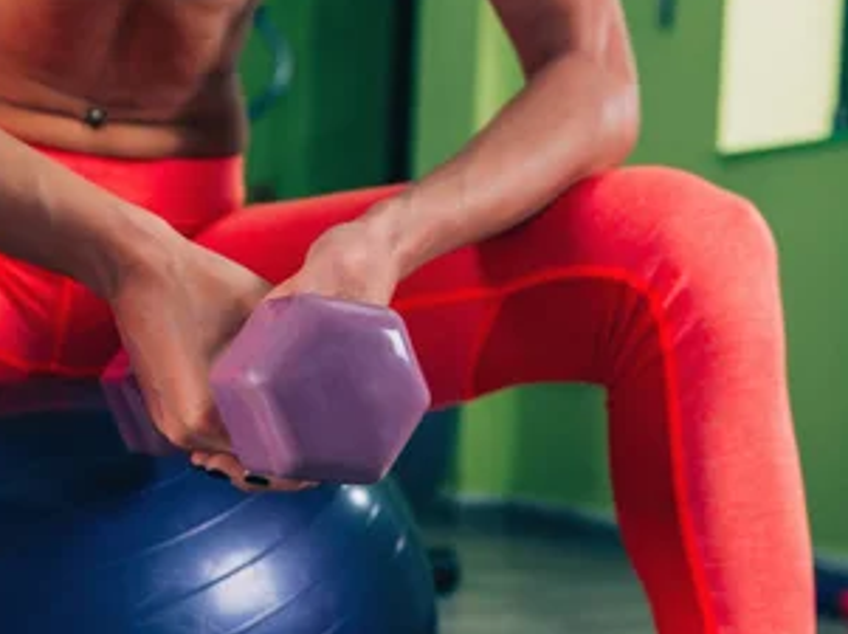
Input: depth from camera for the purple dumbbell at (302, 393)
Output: ~113.4 centimetres
